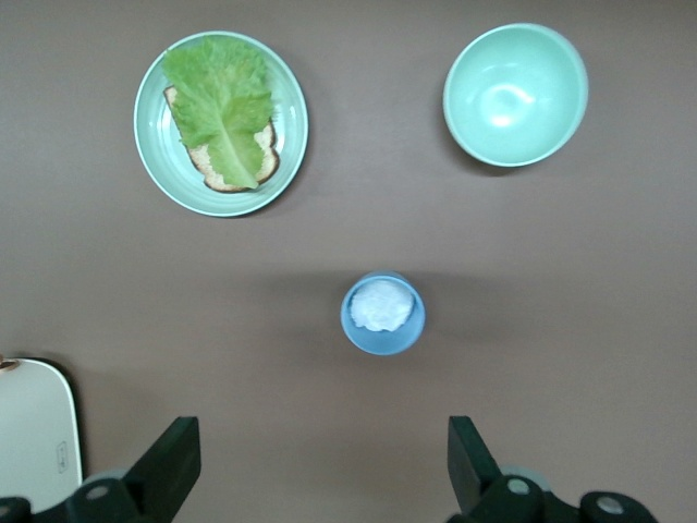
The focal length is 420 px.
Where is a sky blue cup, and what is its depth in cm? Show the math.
Position in the image: (381, 343)
Edge pixels: (353, 285), (412, 344)
Size in pixels = √((412 − 353)² + (344 − 285)²) = 83 px
Actual size ≈ 8.6 cm
Depth = focal length × actual size / size in pixels = 420 × 8.6 / 83 = 43.5 cm
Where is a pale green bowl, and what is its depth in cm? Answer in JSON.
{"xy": [516, 84], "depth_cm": 44.4}
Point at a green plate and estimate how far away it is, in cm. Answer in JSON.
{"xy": [168, 163], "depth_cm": 49.1}
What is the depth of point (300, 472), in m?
0.551
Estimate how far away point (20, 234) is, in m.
0.535
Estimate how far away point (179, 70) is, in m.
0.455
